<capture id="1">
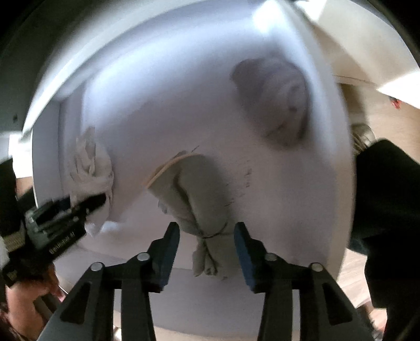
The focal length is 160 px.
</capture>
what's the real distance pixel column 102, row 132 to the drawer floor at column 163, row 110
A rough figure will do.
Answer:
I'd say 11 cm.
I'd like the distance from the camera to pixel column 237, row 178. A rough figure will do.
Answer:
16 cm.
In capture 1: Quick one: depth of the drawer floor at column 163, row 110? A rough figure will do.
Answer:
Looks like 17 cm.
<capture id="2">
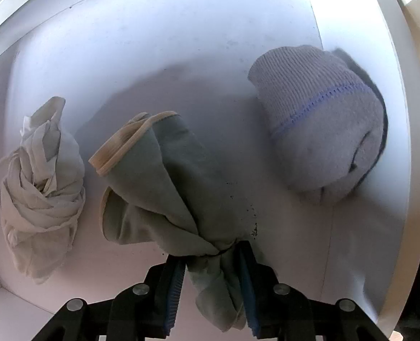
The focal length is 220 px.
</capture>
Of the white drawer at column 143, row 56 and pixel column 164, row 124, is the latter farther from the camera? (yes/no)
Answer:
No
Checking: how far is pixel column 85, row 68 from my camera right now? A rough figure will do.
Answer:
The depth is 16 cm.
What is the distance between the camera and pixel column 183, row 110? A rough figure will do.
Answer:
It's about 15 cm away.
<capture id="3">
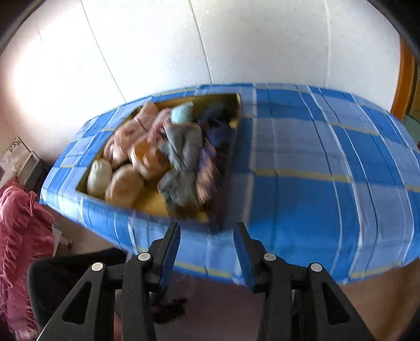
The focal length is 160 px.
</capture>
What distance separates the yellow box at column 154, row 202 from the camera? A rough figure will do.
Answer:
Close to 24 cm.
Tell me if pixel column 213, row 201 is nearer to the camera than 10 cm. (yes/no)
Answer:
No
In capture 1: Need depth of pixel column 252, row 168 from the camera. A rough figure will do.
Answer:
Maybe 15 cm.
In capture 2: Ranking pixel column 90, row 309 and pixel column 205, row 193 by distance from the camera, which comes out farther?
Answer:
Farther: pixel column 205, row 193
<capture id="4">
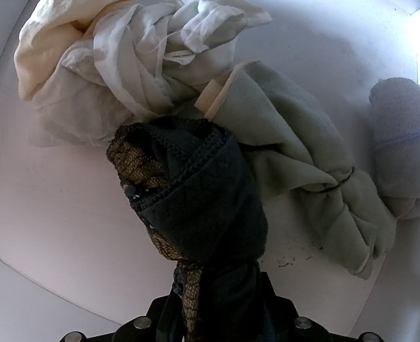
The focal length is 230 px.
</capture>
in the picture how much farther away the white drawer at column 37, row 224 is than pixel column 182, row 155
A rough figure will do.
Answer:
The white drawer at column 37, row 224 sits 10 cm further back.
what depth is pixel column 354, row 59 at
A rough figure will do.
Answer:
Approximately 16 cm.
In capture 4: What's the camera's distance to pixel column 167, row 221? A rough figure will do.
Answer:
That's 7 cm.
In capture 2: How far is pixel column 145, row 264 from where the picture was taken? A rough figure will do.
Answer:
Depth: 15 cm.
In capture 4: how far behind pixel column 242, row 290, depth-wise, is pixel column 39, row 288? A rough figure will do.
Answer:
Something like 9 cm.
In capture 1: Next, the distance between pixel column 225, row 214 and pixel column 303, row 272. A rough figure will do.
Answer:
approx 10 cm
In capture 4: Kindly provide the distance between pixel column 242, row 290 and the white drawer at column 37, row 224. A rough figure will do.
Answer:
20 cm or so.
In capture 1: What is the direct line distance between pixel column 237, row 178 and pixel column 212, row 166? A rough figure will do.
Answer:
Just about 3 cm.
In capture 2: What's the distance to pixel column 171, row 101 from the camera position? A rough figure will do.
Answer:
15 cm.
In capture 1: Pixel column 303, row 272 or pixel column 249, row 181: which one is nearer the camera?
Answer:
It looks like pixel column 303, row 272 is nearer.
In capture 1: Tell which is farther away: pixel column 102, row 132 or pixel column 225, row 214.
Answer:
Pixel column 102, row 132 is further.
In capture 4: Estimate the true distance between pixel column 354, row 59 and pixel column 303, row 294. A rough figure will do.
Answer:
Straight line: 21 cm.
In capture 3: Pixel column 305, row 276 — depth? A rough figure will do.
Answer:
Estimated at 6 cm.
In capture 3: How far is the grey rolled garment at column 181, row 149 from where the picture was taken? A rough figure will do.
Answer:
The grey rolled garment at column 181, row 149 sits about 21 cm away.
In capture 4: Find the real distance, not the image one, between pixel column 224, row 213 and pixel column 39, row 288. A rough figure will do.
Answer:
Around 23 cm, point to point.
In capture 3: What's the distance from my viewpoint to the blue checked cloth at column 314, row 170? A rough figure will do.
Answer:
Maybe 20 cm.
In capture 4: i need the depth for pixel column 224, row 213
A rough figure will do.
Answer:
Pixel column 224, row 213 sits about 8 cm away.
